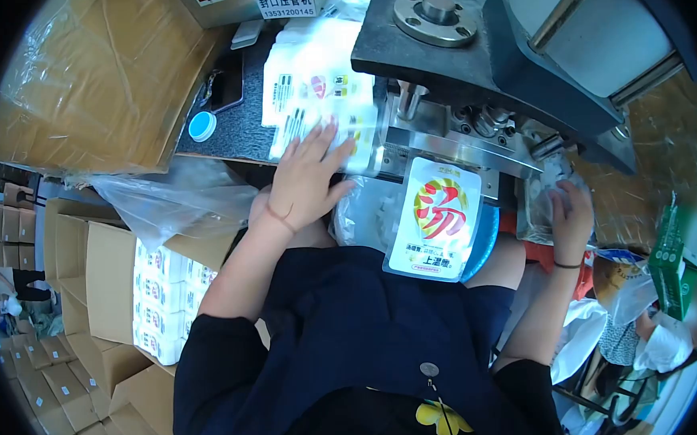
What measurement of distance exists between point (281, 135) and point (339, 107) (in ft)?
0.357

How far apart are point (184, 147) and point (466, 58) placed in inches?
20.08

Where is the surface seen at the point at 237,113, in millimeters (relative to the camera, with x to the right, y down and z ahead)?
(-214, -201, 411)

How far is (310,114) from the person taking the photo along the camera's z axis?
396 mm

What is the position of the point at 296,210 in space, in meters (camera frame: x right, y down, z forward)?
(-0.070, -0.010, 0.332)

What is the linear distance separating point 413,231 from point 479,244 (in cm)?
29.5

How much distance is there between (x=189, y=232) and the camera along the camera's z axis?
634 millimetres

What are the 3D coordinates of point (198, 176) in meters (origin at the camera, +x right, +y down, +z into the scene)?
(-0.466, -0.131, 0.661)

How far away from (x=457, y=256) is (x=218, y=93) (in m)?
0.546

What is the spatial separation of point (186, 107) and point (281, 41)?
234mm

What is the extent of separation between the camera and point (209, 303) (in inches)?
12.89

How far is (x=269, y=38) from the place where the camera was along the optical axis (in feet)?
1.342

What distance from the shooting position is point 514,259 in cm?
50.8

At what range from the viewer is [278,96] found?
388mm

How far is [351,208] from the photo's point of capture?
1.816ft

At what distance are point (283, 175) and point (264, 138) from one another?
108 millimetres

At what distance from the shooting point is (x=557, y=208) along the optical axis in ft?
0.980

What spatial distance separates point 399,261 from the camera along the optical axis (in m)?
0.333
